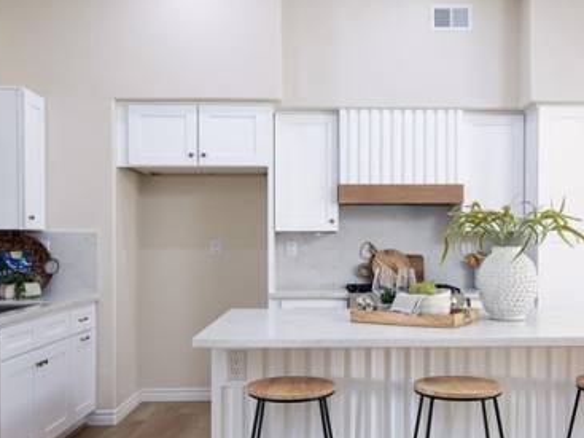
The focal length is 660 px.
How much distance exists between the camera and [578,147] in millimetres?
4305

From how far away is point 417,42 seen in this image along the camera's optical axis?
15.4 ft

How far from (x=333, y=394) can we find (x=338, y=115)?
2696 mm

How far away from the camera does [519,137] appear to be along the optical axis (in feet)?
15.3

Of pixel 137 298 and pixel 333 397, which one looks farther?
pixel 137 298

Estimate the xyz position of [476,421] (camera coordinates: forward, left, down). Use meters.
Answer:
(2.59, -0.76, 0.83)

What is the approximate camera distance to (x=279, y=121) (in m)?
4.80

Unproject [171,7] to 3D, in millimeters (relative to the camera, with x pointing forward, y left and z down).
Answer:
(4735, 786, -1415)

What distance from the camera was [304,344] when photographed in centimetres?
233

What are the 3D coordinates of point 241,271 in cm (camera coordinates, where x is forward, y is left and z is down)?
(524, 38, 42)

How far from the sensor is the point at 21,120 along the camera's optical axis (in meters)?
4.44

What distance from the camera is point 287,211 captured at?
4757 millimetres

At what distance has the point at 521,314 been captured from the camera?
8.72 ft

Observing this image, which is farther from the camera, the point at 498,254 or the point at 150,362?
the point at 150,362

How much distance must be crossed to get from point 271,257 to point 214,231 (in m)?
0.74

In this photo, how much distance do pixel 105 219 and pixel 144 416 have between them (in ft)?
4.64

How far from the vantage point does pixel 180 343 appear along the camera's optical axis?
5.21m

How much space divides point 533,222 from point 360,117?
2263mm

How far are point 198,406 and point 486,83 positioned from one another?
3168mm

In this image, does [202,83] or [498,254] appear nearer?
[498,254]

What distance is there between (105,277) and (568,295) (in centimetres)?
315
